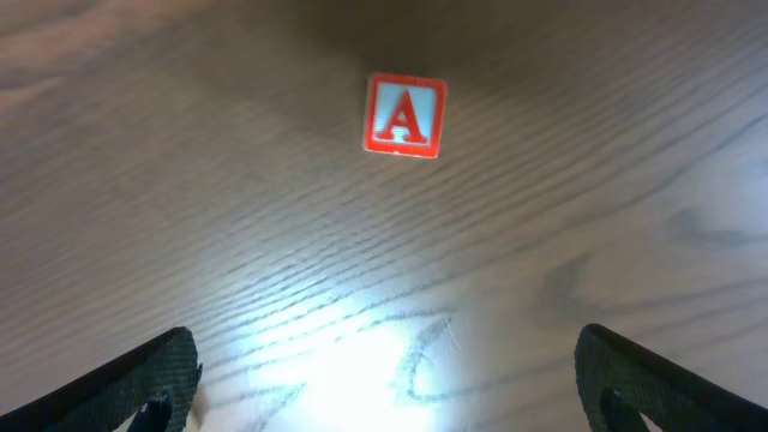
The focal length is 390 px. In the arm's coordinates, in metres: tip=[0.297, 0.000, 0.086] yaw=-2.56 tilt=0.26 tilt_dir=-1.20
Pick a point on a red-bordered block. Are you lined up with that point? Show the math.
Red-bordered block: at (406, 97)
Spot straight below the gripper: (370, 251)
Gap right in the picture ~ 0.013 m
Gap up in the picture ~ 0.069 m
Picture right, in the arm's axes = (cos(yaw), sin(yaw)) = (cos(-2.56), sin(-2.56)) = (-0.836, -0.549)
Picture up, in the arm's axes = (-sin(yaw), cos(yaw)) = (0.549, -0.836)
Move = gap right * picture right + gap up * picture up = 0.013 * (-0.836, -0.549) + 0.069 * (0.549, -0.836) = (0.027, -0.065) m
New position = tip + move = (0.297, 0.000) + (0.027, -0.065) = (0.324, -0.065) m
Length of the move = sqrt(0.027**2 + (-0.065)**2) = 0.070 m
Lined up (within 0.02 m)? 0.070 >= 0.02, so no
